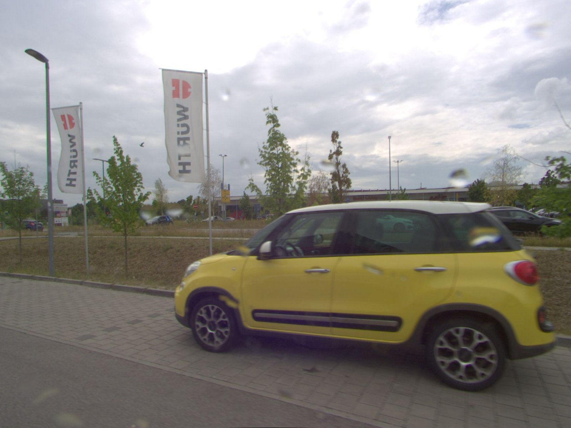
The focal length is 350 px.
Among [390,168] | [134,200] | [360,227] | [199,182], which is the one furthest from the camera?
[390,168]

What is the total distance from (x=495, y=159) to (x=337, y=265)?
36929 mm

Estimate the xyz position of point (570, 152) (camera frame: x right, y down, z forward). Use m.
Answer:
(6.14, -1.28, 7.87)

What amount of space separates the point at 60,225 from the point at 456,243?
4232 cm

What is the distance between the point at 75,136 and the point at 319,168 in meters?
28.9

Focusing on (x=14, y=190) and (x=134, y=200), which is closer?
(x=134, y=200)

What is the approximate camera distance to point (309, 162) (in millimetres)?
9945

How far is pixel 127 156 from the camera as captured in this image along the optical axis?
13575 mm

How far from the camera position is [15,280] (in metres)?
8.89

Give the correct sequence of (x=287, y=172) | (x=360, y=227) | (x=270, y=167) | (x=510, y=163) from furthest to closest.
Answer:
(x=510, y=163), (x=270, y=167), (x=287, y=172), (x=360, y=227)

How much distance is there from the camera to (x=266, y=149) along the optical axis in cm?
1106

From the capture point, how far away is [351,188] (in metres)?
19.4

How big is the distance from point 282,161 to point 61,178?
12.1 m

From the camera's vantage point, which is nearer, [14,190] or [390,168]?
[14,190]

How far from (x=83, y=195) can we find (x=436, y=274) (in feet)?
53.6

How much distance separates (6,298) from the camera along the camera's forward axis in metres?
6.85

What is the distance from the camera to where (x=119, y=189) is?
13.2 metres

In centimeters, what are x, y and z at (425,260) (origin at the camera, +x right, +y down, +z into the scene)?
(128, 41, 326)

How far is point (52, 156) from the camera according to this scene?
981 cm

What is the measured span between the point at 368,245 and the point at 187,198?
6520 cm

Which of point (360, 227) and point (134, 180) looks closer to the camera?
point (360, 227)

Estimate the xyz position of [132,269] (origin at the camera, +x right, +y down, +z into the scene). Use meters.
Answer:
(-7.04, 2.48, 15.80)

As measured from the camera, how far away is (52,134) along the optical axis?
32.4 feet
